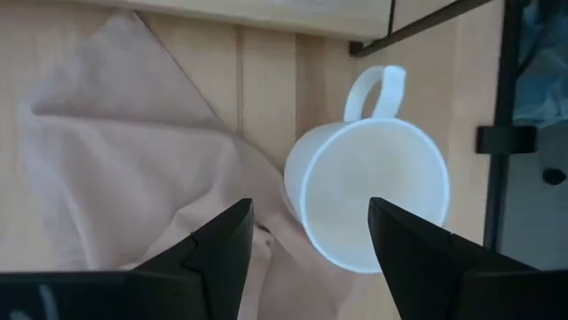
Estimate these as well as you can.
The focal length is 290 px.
[request] Compared to point column 193, row 89, how much farther from the lens is point column 476, row 233?
[reply] Along the optical axis, point column 476, row 233 lies beyond point column 193, row 89 by 55 millimetres.
[request] In this picture, how far from the camera is point column 422, row 137?
[reply] In camera coordinates, point column 422, row 137 has a depth of 155 millimetres.
[request] i need the depth for point column 369, row 112
[reply] From the lens, point column 369, row 112 is about 228 millimetres away.
[request] In this picture, how far from the camera is point column 23, row 40?
[reply] The range from the camera to point column 23, row 40 is 200 millimetres.
[request] Estimate depth: point column 238, row 97.
[reply] The depth of point column 238, row 97 is 225 millimetres.
